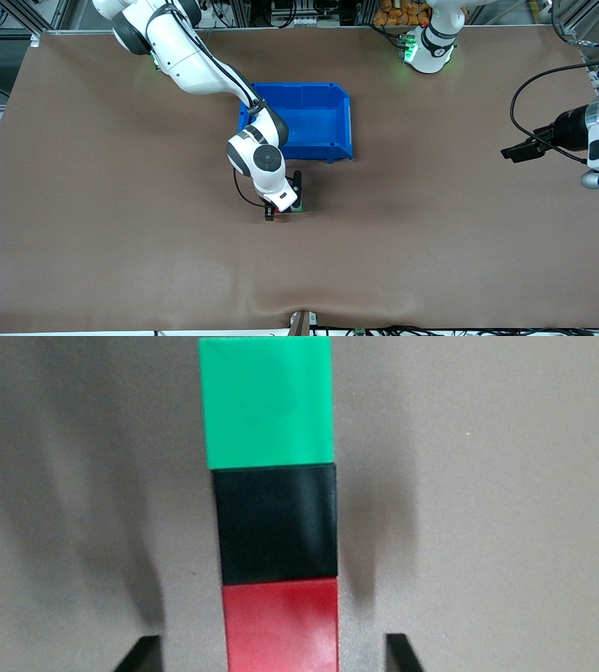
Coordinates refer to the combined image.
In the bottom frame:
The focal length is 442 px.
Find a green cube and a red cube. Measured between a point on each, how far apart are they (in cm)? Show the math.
Green cube: pixel (266, 402), depth: about 11.2 cm
Red cube: pixel (281, 631), depth: about 12.8 cm
Gap in the image plane: about 6.4 cm
Depth gap = 12.8 - 11.2 = 1.6 cm
Total distance = sqrt(gap in the image plane^2 + depth gap^2) = sqrt(6.4^2 + 1.6^2) = 6.6 cm
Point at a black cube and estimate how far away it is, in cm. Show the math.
Location: (277, 523)
Edges: (218, 527), (336, 521)
Size in the image = sqrt((336 - 218)^2 + (527 - 521)^2) = 118 px
Real size: about 3.2 cm
Distance from the camera = focal length * real size / size in the image = 442 * 3.2 / 118 = 12.0 cm
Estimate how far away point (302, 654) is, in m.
0.13
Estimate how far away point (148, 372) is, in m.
0.15
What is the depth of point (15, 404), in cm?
14.5
